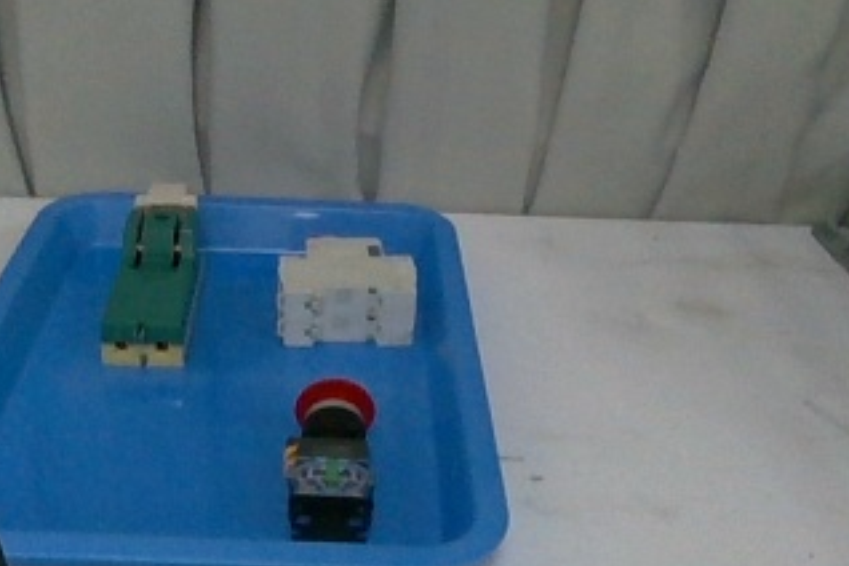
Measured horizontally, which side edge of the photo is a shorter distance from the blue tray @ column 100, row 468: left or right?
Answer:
left
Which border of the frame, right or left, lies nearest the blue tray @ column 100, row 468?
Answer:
left
